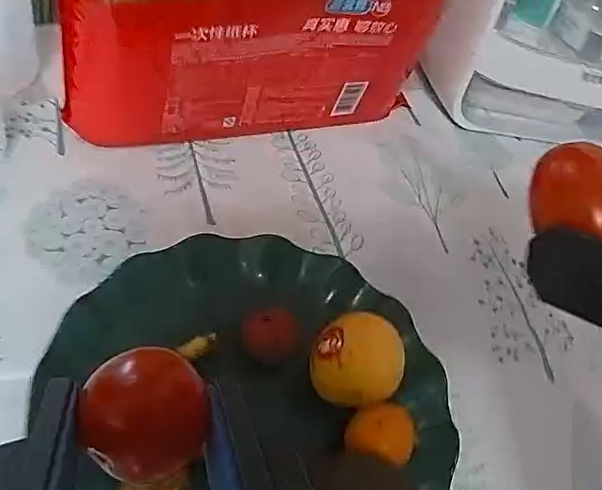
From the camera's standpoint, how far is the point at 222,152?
0.442m

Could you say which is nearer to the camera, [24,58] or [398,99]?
[24,58]

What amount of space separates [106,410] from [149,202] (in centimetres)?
30.9

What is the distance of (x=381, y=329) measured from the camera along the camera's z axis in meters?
0.321

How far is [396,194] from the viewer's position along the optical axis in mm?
461

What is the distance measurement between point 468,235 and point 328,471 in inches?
9.97

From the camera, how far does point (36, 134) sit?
1.338 ft

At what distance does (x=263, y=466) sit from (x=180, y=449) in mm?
24

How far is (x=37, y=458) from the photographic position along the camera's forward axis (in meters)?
0.084

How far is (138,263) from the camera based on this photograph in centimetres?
33.4

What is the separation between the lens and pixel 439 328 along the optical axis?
1.303ft

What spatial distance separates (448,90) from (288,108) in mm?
167

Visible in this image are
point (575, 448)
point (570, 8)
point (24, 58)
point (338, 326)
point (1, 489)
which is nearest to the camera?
point (1, 489)

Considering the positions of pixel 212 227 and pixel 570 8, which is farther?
pixel 570 8

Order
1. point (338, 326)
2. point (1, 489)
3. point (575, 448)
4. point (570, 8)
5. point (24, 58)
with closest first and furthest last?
1. point (1, 489)
2. point (338, 326)
3. point (575, 448)
4. point (24, 58)
5. point (570, 8)

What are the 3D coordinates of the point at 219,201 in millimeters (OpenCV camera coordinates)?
(-58, -31, 412)

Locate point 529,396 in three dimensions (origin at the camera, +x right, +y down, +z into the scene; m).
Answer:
(0.170, 0.104, 0.385)

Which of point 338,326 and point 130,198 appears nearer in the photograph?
point 338,326

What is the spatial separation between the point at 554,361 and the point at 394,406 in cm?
17.0

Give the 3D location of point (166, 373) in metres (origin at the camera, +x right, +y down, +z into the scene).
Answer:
(-0.026, 0.025, 0.109)

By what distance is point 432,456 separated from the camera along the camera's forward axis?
0.317 meters

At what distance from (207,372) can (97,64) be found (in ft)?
0.671

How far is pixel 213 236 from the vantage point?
359 millimetres
